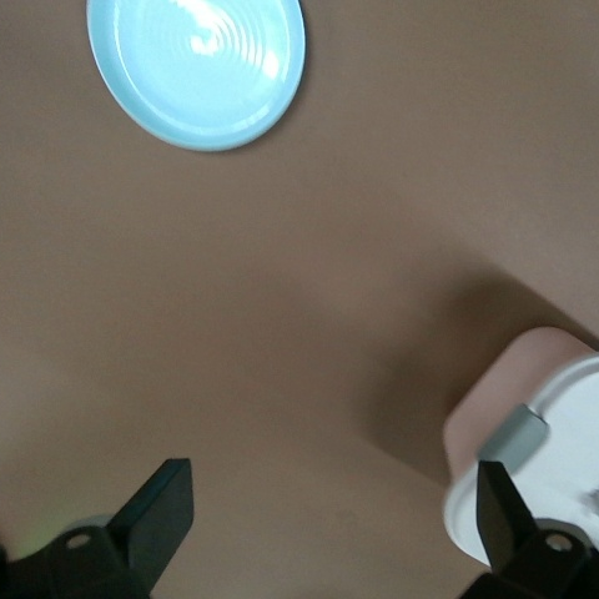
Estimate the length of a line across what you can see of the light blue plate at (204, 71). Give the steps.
Real size ≈ 17.5 cm
Opposite edges: (102, 75), (301, 75)
Apparent size = 301 − 102 = 199 px
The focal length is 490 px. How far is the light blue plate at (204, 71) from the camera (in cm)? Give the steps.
Depth = focal length × real size / apparent size = 490 × 17.5 / 199 = 43.1 cm
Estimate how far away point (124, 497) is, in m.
0.58
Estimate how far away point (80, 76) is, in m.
0.44
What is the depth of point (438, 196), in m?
0.49
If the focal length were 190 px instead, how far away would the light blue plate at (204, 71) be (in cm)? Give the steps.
Depth = focal length × real size / apparent size = 190 × 17.5 / 199 = 16.7 cm
